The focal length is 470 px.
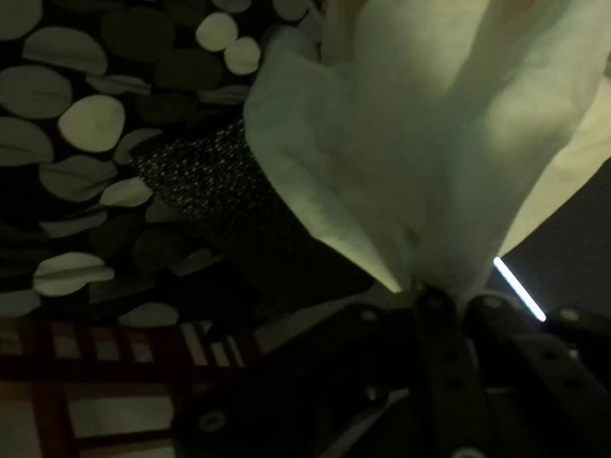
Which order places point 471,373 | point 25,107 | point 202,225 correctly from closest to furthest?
point 471,373 → point 25,107 → point 202,225

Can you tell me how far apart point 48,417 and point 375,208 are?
1036 millimetres

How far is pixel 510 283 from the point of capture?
1.328m

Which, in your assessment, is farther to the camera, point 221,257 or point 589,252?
point 589,252

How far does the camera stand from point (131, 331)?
101.6 cm

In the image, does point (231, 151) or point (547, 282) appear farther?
point (547, 282)

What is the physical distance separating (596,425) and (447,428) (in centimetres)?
2.4

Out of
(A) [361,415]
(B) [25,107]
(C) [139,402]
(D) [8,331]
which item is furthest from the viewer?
(C) [139,402]

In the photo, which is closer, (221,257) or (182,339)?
(221,257)

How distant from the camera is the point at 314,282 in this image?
973mm

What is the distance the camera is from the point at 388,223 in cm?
14.2

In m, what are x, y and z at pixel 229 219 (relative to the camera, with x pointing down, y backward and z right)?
(-0.015, -0.731, -0.115)

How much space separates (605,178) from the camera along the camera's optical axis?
122.5 cm

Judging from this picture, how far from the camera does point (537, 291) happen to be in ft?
4.200

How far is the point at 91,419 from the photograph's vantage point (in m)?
1.011

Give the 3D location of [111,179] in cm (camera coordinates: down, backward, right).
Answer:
(-7.3, -70.7, -28.0)

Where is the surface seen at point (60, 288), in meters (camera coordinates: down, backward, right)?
(0.093, -0.767, -0.379)

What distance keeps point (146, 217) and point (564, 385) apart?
75.9 centimetres

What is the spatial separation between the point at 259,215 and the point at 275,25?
10.97 inches

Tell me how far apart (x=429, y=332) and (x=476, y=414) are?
0.031 meters

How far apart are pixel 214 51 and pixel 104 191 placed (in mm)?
260

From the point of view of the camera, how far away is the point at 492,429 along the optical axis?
73 millimetres

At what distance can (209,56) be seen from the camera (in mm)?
643
